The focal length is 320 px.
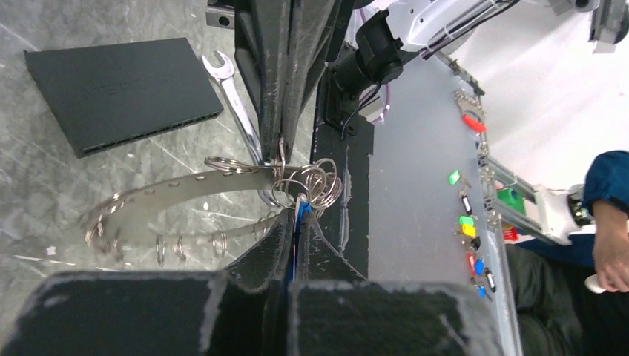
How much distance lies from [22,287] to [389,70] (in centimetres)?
48.1

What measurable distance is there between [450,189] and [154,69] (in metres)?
0.60

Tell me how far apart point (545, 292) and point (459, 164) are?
515 mm

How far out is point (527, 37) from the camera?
100.5cm

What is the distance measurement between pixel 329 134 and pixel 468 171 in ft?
1.42

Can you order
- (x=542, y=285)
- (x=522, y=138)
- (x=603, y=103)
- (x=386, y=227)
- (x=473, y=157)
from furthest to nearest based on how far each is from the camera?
(x=522, y=138)
(x=603, y=103)
(x=542, y=285)
(x=473, y=157)
(x=386, y=227)

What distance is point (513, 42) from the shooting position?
3.353 ft

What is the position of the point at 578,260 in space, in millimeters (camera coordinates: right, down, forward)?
(779, 238, 932)

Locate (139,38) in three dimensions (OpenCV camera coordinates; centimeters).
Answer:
(-20.8, -16.9, 37.9)

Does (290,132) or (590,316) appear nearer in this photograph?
(290,132)

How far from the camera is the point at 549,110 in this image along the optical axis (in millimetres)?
1343

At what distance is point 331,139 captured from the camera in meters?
0.52

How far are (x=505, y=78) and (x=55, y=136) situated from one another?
4.411 ft

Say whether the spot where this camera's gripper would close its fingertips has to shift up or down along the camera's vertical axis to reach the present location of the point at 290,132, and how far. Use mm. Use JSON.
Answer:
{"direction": "up", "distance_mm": 38}

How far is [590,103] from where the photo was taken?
130.1cm

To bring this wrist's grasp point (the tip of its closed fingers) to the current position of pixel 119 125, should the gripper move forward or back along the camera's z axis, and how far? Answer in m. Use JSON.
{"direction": "forward", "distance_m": 0.168}

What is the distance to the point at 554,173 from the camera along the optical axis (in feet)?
5.52

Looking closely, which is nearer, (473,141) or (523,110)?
(473,141)

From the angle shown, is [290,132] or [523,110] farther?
[523,110]

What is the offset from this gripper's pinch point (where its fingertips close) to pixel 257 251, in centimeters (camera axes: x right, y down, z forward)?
(-1.1, 0.4, -5.5)

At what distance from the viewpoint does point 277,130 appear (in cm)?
13.8

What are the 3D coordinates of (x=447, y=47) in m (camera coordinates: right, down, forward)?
(0.359, -0.354, 0.852)

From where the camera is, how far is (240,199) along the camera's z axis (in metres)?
0.40

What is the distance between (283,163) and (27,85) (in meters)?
0.31

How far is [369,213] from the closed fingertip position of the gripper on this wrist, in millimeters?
382

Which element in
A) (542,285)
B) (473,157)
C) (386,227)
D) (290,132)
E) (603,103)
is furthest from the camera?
(603,103)

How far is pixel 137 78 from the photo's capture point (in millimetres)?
340
